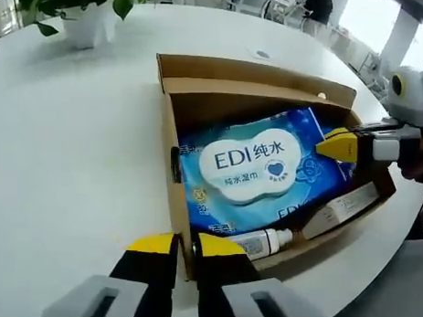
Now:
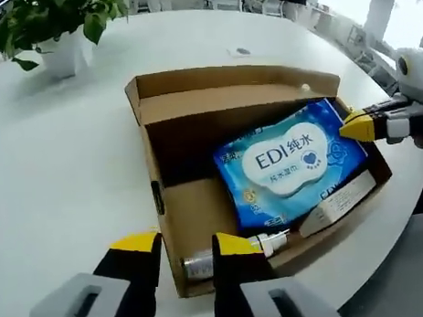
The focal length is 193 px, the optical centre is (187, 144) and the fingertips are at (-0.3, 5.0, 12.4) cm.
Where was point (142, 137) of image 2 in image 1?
[164, 107]
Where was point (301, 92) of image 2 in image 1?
[319, 98]
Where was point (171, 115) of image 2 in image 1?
[198, 89]
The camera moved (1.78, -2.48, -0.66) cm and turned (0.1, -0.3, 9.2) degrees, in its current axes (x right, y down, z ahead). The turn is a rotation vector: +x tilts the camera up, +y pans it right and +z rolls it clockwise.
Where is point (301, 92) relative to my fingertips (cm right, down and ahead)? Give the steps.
Same point in image 1: (319, 98)
Lens distortion: too large to triangulate
Depth by eye: about 25.8 cm
Right of the camera: about 17.8 cm
Down from the camera: about -8.1 cm
Offset = (right, down, depth) - fingertips = (17.8, -8.1, 25.8) - (-0.3, 5.0, 12.4) = (18.1, -13.1, 13.4) cm
Between the fingers? no
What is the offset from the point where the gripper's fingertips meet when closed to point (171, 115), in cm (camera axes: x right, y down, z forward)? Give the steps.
Same point in image 1: (198, 89)
Lens distortion: small
With the camera's turn undone = (198, 89) rotated by (-0.1, 0.3, -9.2) degrees = (190, 88)
Disparity in y = 88 - 115 = -27 px
Pixels from centre = 88 - 144 = -56 px
Depth = (focal length * move down - pixels from centre * move ahead) / disparity = (193 * (-2.48) - (-56) * (-0.66)) / (-27) = (-478.64 - 36.96) / (-27) = -515.6 / (-27) = 19.1 cm
Right of the camera = (x - centre x) * depth / focal length = (171 - 187) * 19.1 / 193 = -1.6 cm
Down from the camera = (y - centre y) * depth / focal length = (115 - 144) * 19.1 / 193 = -2.9 cm
Offset = (right, down, depth) - fingertips = (-1.6, -2.9, 19.1) - (-0.3, 5.0, 12.4) = (-1.3, -7.9, 6.7) cm
Between the fingers? no
